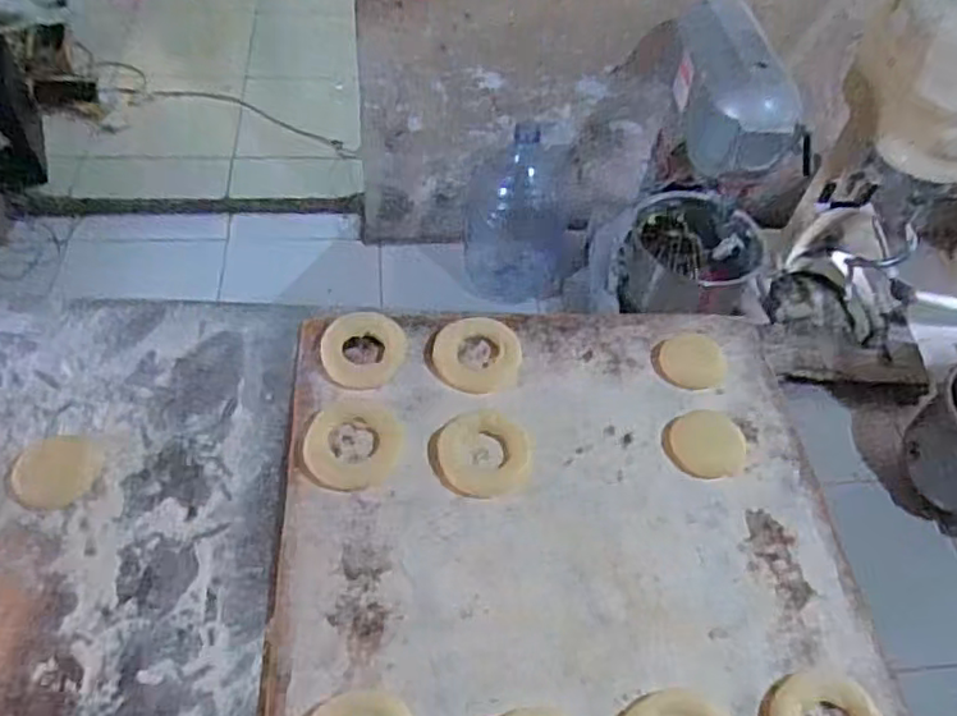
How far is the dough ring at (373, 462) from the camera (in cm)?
59.0
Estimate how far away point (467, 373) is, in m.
0.65
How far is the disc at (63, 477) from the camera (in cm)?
56.7
